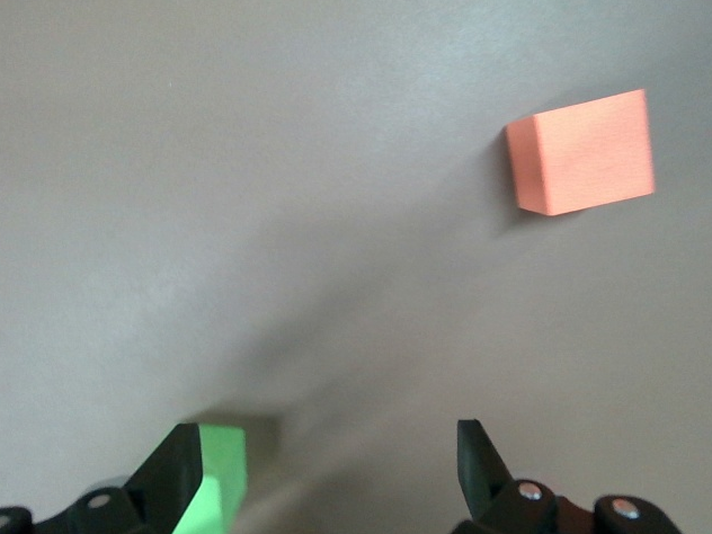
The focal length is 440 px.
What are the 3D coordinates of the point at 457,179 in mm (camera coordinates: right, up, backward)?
(72, 62, -307)

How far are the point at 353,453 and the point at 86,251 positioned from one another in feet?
0.880

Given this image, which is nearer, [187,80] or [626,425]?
[187,80]

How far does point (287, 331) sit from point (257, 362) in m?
0.037

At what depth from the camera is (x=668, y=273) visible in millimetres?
314

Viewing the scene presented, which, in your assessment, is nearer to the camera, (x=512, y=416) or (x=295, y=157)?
(x=295, y=157)

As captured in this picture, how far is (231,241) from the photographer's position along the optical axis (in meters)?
0.328

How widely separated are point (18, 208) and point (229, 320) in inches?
7.08

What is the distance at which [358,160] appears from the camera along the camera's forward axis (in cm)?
30.8

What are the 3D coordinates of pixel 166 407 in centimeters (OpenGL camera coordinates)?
(-16.0, -11.8, -36.5)

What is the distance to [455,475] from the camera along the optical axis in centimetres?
36.6

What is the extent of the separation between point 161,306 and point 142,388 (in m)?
0.076

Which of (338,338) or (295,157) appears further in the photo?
(338,338)

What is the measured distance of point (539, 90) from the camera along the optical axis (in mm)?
291

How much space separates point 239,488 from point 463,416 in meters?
0.195

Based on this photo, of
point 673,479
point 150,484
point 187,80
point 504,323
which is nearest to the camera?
point 150,484

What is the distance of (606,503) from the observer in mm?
98

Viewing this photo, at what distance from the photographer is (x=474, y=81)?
0.292 metres

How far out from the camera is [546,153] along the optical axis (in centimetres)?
24.2

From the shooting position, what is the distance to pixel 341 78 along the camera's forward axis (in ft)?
0.971

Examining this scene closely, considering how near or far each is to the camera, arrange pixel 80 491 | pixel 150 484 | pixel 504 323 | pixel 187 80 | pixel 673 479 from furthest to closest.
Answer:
pixel 80 491 → pixel 673 479 → pixel 504 323 → pixel 187 80 → pixel 150 484

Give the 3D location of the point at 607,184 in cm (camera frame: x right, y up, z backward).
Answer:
(14.3, 4.7, -24.4)

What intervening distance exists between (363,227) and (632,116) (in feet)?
0.579
